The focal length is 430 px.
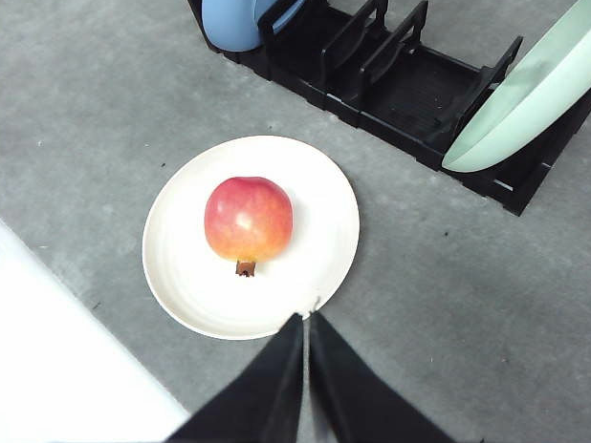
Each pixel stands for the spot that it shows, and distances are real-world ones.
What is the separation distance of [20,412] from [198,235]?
0.710ft

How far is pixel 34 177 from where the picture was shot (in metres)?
0.498

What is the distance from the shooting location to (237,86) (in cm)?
50.8

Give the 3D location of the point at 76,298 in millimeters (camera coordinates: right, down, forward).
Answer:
(-210, 74, 423)

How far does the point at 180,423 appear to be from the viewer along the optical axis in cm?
35.7

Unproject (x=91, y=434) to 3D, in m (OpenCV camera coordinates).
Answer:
(-0.170, 0.178, 0.365)

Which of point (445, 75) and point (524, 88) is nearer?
point (524, 88)

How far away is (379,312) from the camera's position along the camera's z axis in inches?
14.51

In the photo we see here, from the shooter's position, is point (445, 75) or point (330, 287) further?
point (445, 75)

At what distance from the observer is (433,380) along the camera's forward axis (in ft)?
1.111

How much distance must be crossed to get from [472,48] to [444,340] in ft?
1.057

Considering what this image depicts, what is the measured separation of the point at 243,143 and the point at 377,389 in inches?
15.12

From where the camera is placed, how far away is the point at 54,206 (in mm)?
475

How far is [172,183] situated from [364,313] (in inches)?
8.82

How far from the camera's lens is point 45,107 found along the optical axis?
545mm

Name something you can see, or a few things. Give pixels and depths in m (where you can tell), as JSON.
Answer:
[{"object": "pomegranate", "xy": [247, 220], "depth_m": 0.362}, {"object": "grey table", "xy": [449, 283], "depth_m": 0.369}, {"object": "blue plate", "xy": [241, 18], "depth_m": 0.414}, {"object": "pale green plate", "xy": [526, 91]}, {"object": "black dish rack", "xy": [402, 91], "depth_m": 0.455}, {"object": "white plate", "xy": [183, 283], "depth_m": 0.401}]

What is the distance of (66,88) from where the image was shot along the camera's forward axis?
55.4 centimetres

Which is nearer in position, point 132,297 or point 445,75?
point 132,297
